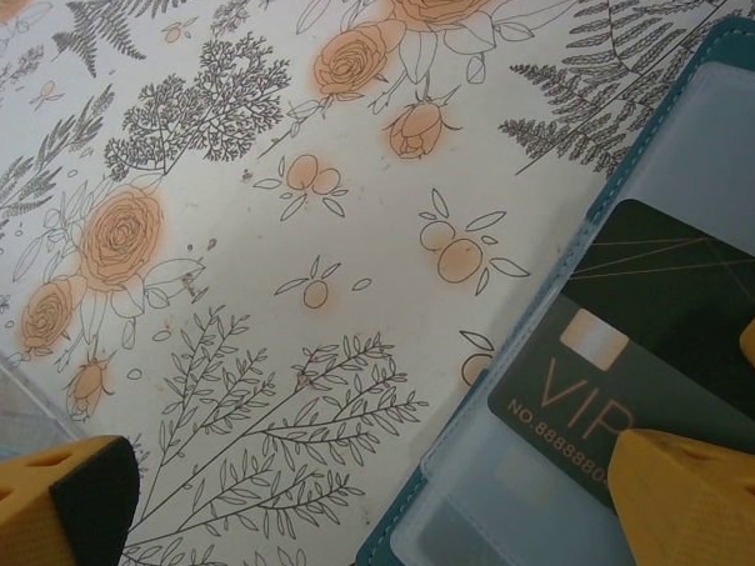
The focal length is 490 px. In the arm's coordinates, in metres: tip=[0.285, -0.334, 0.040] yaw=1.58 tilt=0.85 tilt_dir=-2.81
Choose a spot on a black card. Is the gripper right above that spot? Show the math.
Black card: at (649, 317)
Where the gripper would land: (416, 456)
Gap right in the picture ≈ 0.054 m
Gap up in the picture ≈ 0.027 m
Picture right, in the arm's axes = (cos(yaw), sin(yaw)) = (cos(1.58), sin(1.58)) = (-0.009, 1.000)
Picture up, in the arm's axes = (-sin(yaw), cos(yaw)) = (-1.000, -0.009)
Move = gap right × picture right + gap up × picture up = 0.054 × (-0.009, 1.000) + 0.027 × (-1.000, -0.009) = (-0.027, 0.054) m
Goal = tip + move = (0.285, -0.334) + (-0.027, 0.054) = (0.258, -0.280) m
Length of the move = √((-0.027)² + 0.054²) = 0.060 m
Lined up (within 0.02 m)? 0.060 ≥ 0.02, so no
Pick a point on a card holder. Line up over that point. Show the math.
Card holder: at (485, 506)
Where the gripper would land: (416, 456)
Gap right in the picture ≈ 0.017 m
Gap up in the picture ≈ -0.010 m
Picture right, in the arm's axes = (cos(yaw), sin(yaw)) = (cos(1.58), sin(1.58)) = (-0.009, 1.000)
Picture up, in the arm's axes = (-sin(yaw), cos(yaw)) = (-1.000, -0.009)
Move = gap right × picture right + gap up × picture up = 0.017 × (-0.009, 1.000) + (-0.010) × (-1.000, -0.009) = (0.010, 0.017) m
Goal = tip + move = (0.285, -0.334) + (0.010, 0.017) = (0.295, -0.317) m
Length of the move = √(0.010² + 0.017²) = 0.01972 m
Already lined up (within 0.02 m)? 0.01972 < 0.02, so yes
